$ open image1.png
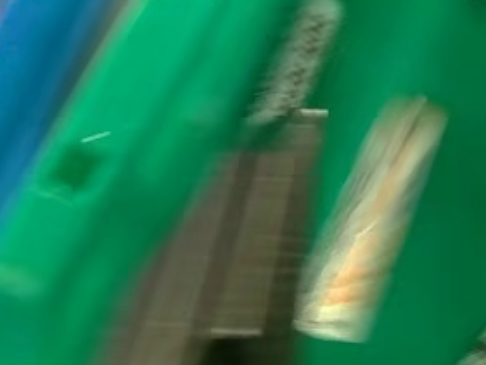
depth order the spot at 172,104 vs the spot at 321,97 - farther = spot at 321,97
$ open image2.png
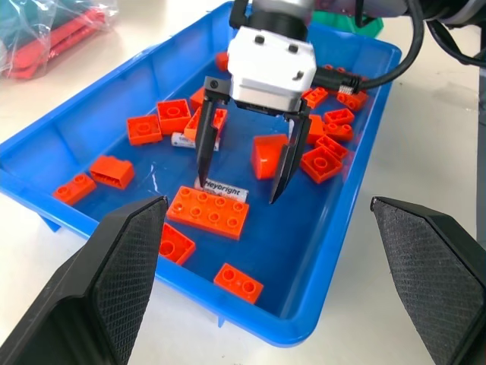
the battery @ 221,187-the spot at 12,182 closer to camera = spot at 12,182
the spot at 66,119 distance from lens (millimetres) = 231
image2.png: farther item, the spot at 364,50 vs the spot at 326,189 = spot at 364,50
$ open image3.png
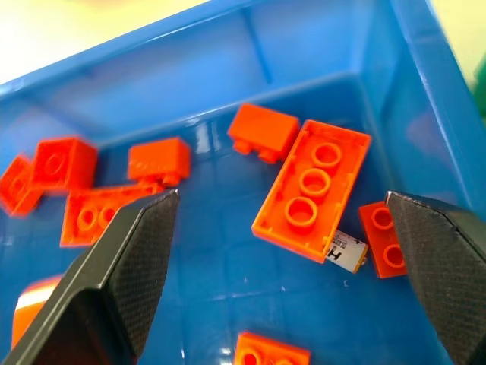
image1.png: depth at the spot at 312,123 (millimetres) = 84
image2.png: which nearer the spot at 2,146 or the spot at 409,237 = spot at 409,237
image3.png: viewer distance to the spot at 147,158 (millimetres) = 168
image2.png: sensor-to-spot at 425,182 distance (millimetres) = 287
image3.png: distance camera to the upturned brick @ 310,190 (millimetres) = 130
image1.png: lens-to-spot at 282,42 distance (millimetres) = 179
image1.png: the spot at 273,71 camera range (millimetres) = 177
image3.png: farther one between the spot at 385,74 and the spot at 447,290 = spot at 385,74
